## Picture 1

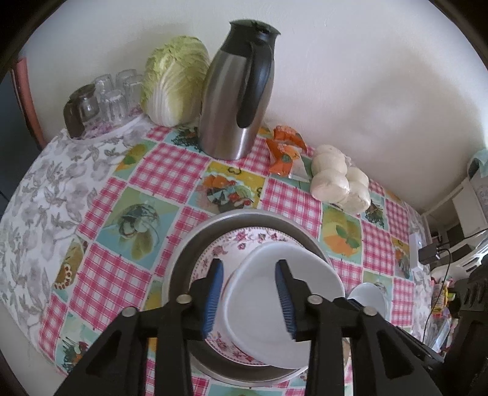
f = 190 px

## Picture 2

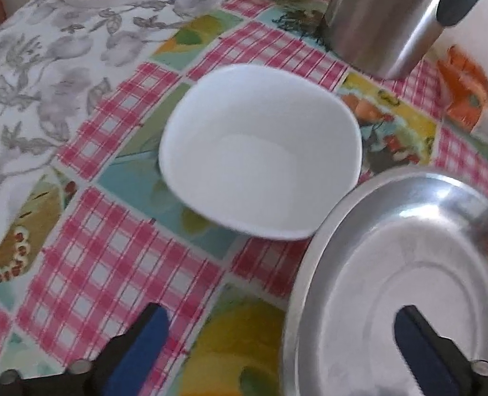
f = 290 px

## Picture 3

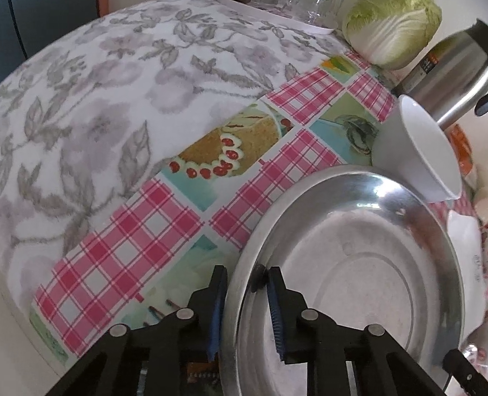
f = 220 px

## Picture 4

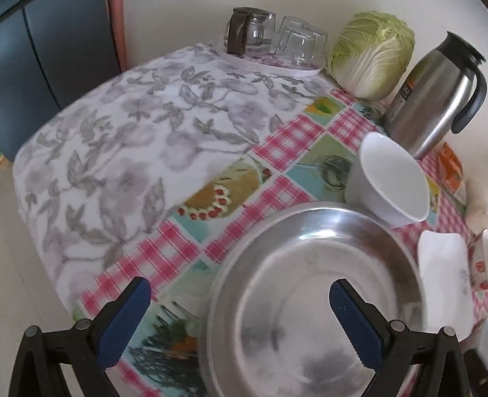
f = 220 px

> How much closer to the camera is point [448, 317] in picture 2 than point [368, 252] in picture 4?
40 millimeters
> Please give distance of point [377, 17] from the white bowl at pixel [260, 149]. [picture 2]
180 millimeters
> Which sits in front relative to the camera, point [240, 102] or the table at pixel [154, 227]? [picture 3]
the table at pixel [154, 227]
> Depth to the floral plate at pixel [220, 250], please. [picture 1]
231 millimeters
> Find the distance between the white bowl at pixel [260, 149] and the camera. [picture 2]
221 millimeters
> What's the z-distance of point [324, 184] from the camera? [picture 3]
132 millimeters
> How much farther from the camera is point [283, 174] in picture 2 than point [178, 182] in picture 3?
74 millimeters
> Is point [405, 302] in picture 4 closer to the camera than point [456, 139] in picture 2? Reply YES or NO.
YES
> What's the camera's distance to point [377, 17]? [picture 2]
223 millimeters
